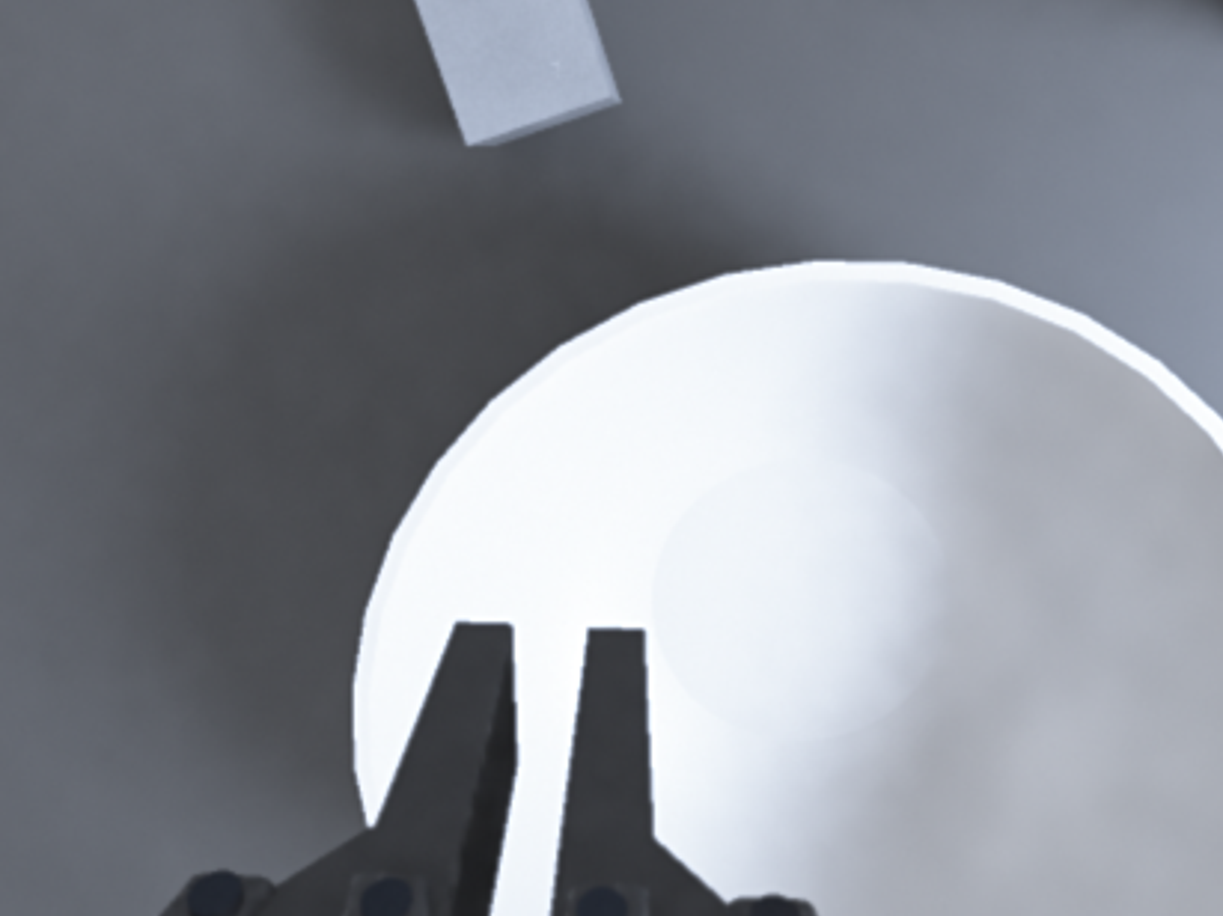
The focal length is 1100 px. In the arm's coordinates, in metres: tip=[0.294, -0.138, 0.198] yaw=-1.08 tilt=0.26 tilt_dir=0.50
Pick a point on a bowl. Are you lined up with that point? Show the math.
Bowl: pixel (891, 643)
Where the gripper would land: (611, 447)
Offset right in the image: about 0.070 m
Offset up in the image: about -0.051 m
Image right, in the arm's axes = (cos(yaw), sin(yaw)) = (cos(-1.08), sin(-1.08)) = (0.471, -0.882)
Image up, in the arm's axes = (-sin(yaw), cos(yaw)) = (0.882, 0.471)
Move = offset right * image right + offset up * image up = 0.070 * (0.471, -0.882) + (-0.051) * (0.882, 0.471) = (-0.012, -0.086) m
New position = tip + move = (0.294, -0.138) + (-0.012, -0.086) = (0.282, -0.224) m
Length of the move = sqrt((-0.012)^2 + (-0.086)^2) = 0.087 m
Lined up (within 0.02 m)? 0.087 >= 0.02, so no
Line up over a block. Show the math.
Block: pixel (513, 34)
Where the gripper would land: (611, 447)
Offset right in the image: about -0.020 m
Offset up in the image: about 0.090 m
Image right, in the arm's axes = (cos(yaw), sin(yaw)) = (cos(-1.08), sin(-1.08)) = (0.471, -0.882)
Image up, in the arm's axes = (-sin(yaw), cos(yaw)) = (0.882, 0.471)
Move = offset right * image right + offset up * image up = -0.020 * (0.471, -0.882) + 0.090 * (0.882, 0.471) = (0.070, 0.060) m
New position = tip + move = (0.294, -0.138) + (0.070, 0.060) = (0.364, -0.078) m
Length of the move = sqrt(0.070^2 + 0.060^2) = 0.092 m
Lined up before the move (within 0.02 m)? 0.092 >= 0.02, so no
